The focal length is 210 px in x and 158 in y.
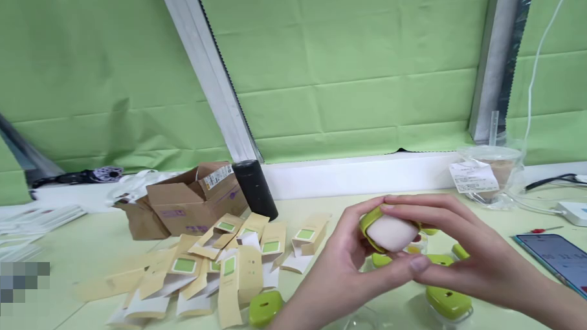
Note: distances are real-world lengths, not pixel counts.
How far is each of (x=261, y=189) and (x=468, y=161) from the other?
50.2cm

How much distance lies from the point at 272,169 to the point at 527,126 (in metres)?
0.712

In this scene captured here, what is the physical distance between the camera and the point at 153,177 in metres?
0.665

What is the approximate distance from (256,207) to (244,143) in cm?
27.3

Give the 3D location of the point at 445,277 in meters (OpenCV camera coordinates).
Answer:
(0.111, 0.109, 0.142)

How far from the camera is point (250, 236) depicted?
0.445 metres

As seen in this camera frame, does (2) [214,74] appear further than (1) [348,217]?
Yes

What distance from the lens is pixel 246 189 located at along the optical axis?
548 mm

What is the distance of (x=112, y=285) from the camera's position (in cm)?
46.4

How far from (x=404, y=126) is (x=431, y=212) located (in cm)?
56.9

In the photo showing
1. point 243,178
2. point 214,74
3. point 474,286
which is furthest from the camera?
point 214,74

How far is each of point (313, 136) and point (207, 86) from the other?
0.354 metres

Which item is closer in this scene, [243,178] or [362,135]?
[243,178]

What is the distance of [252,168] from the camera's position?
522 mm

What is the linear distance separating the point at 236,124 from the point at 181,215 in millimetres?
357

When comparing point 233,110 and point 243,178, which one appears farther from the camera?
point 233,110

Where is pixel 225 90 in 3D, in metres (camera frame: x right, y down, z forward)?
(-0.189, -0.282, 0.614)

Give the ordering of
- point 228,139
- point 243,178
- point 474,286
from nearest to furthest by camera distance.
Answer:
point 474,286 → point 243,178 → point 228,139

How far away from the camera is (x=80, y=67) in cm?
69.2

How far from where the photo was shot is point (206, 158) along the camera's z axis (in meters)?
0.826

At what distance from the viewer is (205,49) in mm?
561

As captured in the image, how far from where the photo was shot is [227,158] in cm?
80.6

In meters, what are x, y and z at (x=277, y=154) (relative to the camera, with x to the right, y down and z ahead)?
(-0.051, -0.051, 0.742)
